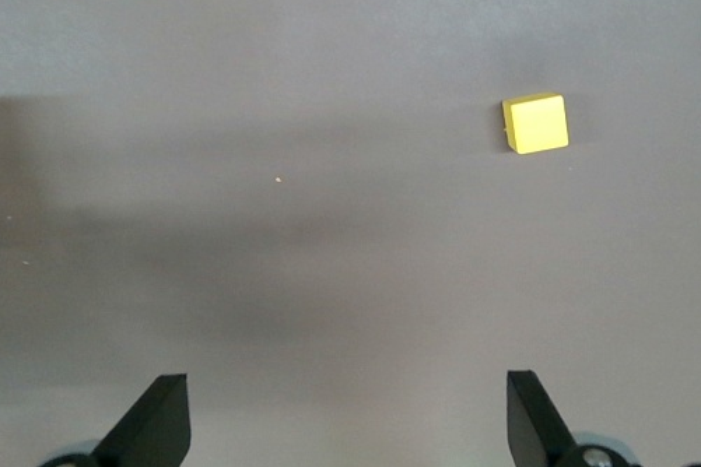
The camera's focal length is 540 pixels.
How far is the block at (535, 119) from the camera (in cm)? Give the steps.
Actual span ≈ 5.2 cm
Opposite edges: (532, 96), (539, 150)
Span in the image = √((539 - 532)² + (150 - 96)²) = 54 px
Distance = focal length · actual span / span in the image = 540 · 5.2 / 54 = 52.0 cm
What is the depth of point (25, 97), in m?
0.569
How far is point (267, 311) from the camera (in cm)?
61.4
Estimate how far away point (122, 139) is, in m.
0.575
